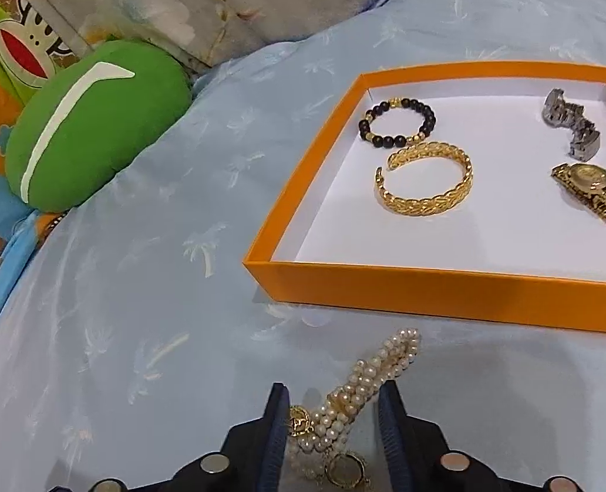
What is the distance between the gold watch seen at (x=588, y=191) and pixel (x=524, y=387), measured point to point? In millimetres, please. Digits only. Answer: 105
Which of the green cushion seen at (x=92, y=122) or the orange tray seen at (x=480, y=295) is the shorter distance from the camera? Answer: orange tray
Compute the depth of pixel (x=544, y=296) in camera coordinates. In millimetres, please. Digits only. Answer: 104
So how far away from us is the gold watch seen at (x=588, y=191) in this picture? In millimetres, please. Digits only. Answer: 137
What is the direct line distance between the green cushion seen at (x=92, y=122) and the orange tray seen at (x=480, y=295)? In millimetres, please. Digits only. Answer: 578
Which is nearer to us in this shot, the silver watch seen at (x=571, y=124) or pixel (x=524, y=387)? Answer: pixel (x=524, y=387)
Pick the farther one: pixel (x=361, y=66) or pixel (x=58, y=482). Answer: pixel (x=361, y=66)
